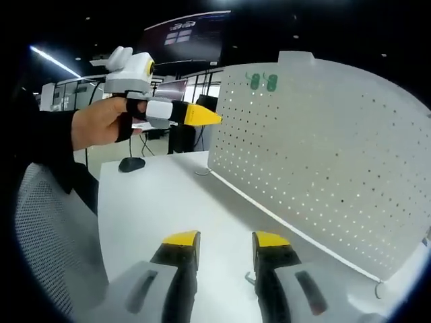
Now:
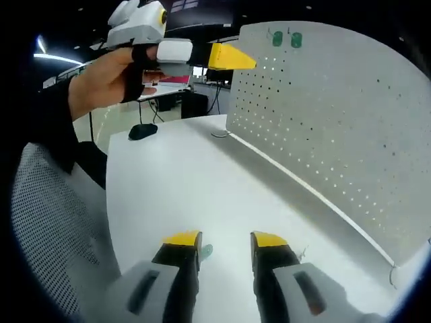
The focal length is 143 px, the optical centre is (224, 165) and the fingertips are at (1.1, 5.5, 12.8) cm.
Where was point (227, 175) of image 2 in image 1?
[205, 212]
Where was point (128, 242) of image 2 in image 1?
[118, 259]
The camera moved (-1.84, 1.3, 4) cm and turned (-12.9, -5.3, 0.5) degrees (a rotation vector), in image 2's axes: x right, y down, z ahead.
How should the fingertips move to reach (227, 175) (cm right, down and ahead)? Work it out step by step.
Same point in image 1: (205, 212)
Lens distortion: small
Without the rotation = (205, 212) rotated by (12.9, 5.3, -0.5) degrees = (219, 178)
Disparity in x = 219 - 227 = -8 px, too small to triangulate
Depth ≈ 29.4 cm
Right of the camera = (x - centre x) × depth / focal length = (227 - 224) × 29.4 / 143 = 0.6 cm
Down from the camera = (y - centre y) × depth / focal length = (175 - 165) × 29.4 / 143 = 2.1 cm
From the fingertips = (right, down, depth) - fingertips = (0.6, 2.1, 29.4) - (1.1, 5.5, 12.8) = (-0.5, -3.4, 16.6) cm
Between the fingers? no
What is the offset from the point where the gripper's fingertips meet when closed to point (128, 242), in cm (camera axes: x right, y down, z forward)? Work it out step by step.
Same point in image 1: (118, 259)
Lens distortion: too large to triangulate
Depth ≈ 14.3 cm
Right of the camera ≈ -13.4 cm
Down from the camera ≈ 10.8 cm
From the fingertips = (right, down, depth) - fingertips = (-13.4, 10.8, 14.3) - (1.1, 5.5, 12.8) = (-14.5, 5.3, 1.5) cm
Between the fingers? no
